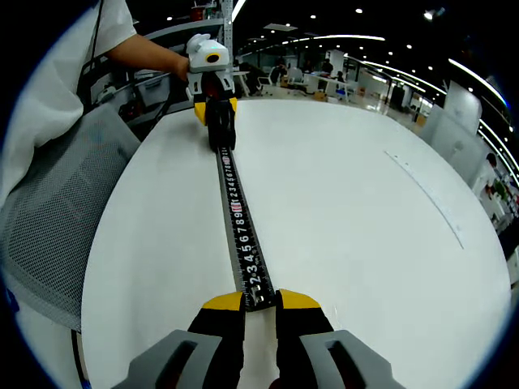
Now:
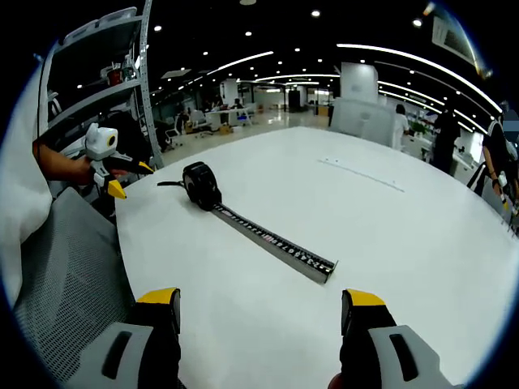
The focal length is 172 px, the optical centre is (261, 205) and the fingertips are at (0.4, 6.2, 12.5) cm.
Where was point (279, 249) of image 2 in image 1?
[233, 228]
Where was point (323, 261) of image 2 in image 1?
[266, 280]
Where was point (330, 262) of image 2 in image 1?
[272, 291]
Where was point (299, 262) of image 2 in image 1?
[239, 261]
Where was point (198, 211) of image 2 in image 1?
[206, 149]
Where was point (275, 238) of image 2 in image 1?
[243, 211]
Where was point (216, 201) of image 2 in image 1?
[228, 145]
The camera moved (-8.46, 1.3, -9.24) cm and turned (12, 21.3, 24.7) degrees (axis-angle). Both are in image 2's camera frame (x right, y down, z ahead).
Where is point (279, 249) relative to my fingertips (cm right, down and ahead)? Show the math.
Match in image 1: (233, 228)
Lens distortion: small
With the camera's turn undone = (233, 228) rotated by (-12, -21.3, -24.7) degrees = (182, 299)
Parallax in x = 182 - 279 = -97 px
Pixels from centre = 182 - 261 = -79 px
Depth = (focal length * move right - pixels from centre * move ahead) / parallax = (172 * (-8.46) - (-79) * (-9.24)) / (-97) = (-1455.12 - 729.96) / (-97) = -2185.08 / (-97) = 22.5 cm
Right of the camera = (x - centre x) * depth / focal length = (279 - 261) * 22.5 / 172 = 2.4 cm
Down from the camera = (y - centre y) * depth / focal length = (249 - 205) * 22.5 / 172 = 5.8 cm
From the fingertips = (right, down, depth) - fingertips = (2.4, 5.8, 22.5) - (0.4, 6.2, 12.5) = (2.0, -0.4, 10.0) cm
Between the fingers? no
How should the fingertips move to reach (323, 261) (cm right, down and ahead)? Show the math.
Match in image 1: (266, 280)
Lens distortion: small
With the camera's turn undone = (266, 280) rotated by (-12, -21.3, -24.7) degrees = (244, 334)
Parallax in x = 244 - 323 = -79 px
Pixels from centre = 244 - 261 = -17 px
Depth = (focal length * move right - pixels from centre * move ahead) / parallax = (172 * (-8.46) - (-17) * (-9.24)) / (-79) = (-1455.12 - 157.08) / (-79) = -1612.2 / (-79) = 20.4 cm
Right of the camera: about 8.0 cm
Down from the camera: about 7.2 cm
From the fingertips = (right, down, depth) - fingertips = (8.0, 7.2, 20.4) - (0.4, 6.2, 12.5) = (7.6, 1.0, 7.9) cm
Between the fingers? no
